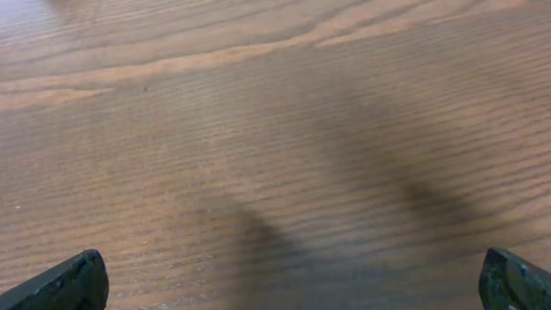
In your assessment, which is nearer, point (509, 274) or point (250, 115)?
point (509, 274)

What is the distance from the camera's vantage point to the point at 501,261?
0.086 metres

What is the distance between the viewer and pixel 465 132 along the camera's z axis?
0.634 feet

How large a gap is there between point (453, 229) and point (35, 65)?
30.6cm

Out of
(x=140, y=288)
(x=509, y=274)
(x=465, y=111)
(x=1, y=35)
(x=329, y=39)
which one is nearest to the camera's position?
(x=509, y=274)

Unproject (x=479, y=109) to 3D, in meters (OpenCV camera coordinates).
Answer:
(0.111, -0.025, 0.200)

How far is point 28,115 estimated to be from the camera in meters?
0.257

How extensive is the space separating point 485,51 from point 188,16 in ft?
0.695

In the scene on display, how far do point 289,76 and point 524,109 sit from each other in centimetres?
13.3

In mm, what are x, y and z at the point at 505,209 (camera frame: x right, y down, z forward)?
(105, 25, 168)

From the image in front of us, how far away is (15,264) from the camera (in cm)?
19.5

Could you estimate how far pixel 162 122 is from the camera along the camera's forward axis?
233 mm

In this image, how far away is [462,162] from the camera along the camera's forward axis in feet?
0.604

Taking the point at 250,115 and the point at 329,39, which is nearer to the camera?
the point at 250,115

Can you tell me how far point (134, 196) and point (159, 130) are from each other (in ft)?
0.147

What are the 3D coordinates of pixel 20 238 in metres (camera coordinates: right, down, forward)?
(-0.135, 0.044, 0.203)

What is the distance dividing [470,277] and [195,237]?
0.126 metres

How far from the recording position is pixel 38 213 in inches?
8.26

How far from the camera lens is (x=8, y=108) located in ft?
0.865

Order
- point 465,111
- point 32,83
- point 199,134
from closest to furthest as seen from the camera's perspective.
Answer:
1. point 465,111
2. point 199,134
3. point 32,83

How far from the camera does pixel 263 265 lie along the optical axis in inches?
6.82

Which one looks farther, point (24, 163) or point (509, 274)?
point (24, 163)

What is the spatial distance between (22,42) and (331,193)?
28.6 cm
